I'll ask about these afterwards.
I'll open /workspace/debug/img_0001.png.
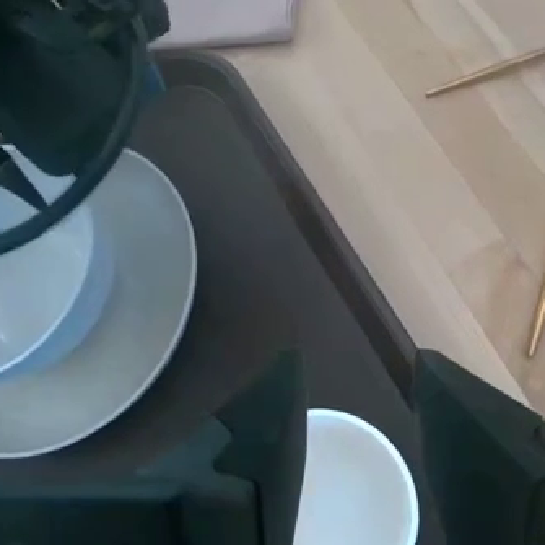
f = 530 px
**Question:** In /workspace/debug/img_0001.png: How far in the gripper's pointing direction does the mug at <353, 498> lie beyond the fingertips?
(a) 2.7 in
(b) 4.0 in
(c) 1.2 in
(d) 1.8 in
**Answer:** (b) 4.0 in

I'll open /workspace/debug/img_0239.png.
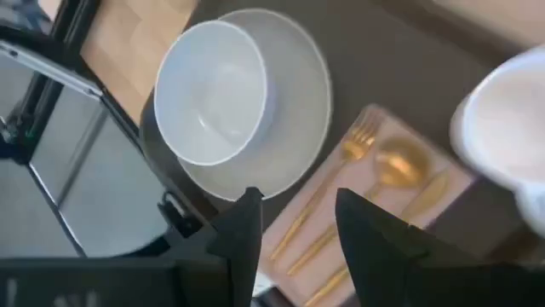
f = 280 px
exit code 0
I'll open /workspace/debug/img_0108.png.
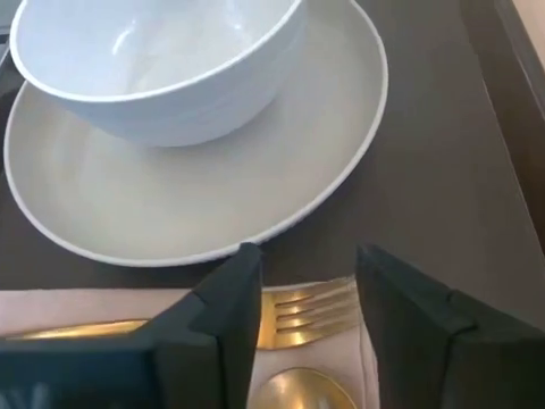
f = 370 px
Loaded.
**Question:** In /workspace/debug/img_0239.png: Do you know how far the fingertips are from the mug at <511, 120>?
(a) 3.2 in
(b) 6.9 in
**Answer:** (b) 6.9 in

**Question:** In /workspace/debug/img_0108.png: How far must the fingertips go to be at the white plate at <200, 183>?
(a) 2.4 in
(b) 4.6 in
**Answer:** (b) 4.6 in

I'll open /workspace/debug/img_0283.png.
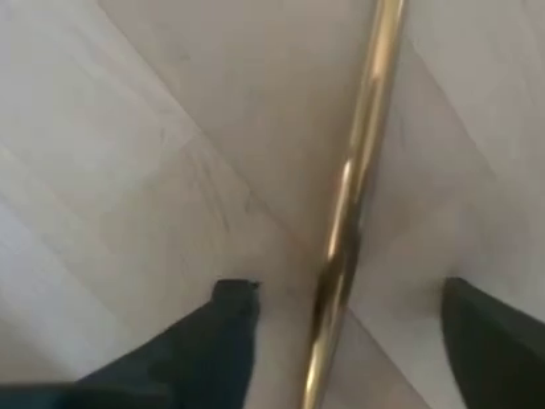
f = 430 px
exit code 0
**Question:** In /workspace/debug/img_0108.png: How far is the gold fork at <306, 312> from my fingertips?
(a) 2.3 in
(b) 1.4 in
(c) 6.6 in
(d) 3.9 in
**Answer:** (a) 2.3 in

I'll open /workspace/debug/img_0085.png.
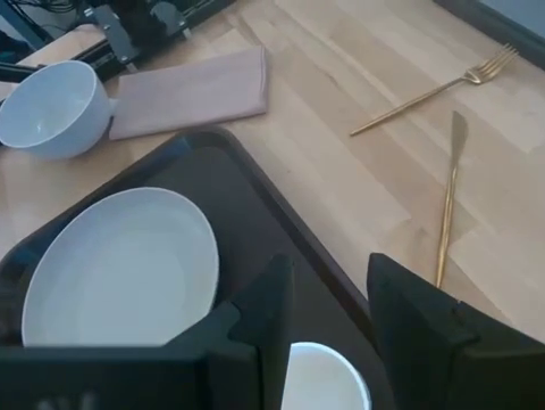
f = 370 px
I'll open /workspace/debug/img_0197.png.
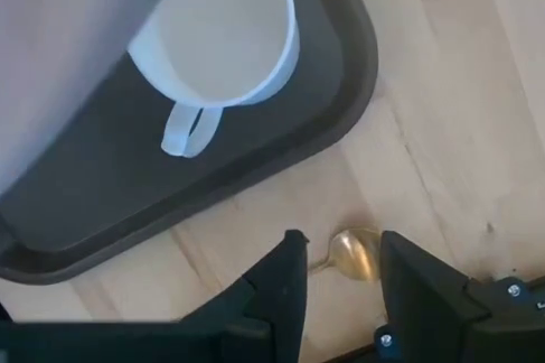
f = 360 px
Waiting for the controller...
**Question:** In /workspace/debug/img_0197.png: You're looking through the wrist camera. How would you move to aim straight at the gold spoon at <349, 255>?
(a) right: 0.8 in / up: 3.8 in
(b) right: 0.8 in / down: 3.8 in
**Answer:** (b) right: 0.8 in / down: 3.8 in

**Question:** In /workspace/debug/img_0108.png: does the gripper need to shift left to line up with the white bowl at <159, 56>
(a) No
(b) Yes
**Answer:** (b) Yes

